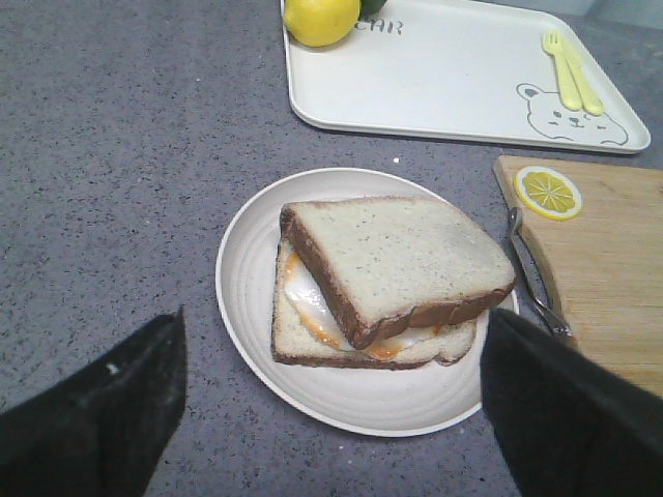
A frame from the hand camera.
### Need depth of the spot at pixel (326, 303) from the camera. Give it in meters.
0.298 m

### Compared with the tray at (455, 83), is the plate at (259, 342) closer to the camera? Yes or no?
yes

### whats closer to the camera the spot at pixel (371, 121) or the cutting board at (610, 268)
the cutting board at (610, 268)

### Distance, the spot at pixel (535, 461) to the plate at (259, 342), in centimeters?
23.2 cm

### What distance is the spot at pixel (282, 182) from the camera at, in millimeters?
360 mm

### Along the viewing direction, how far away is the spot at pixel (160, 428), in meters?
0.091 m

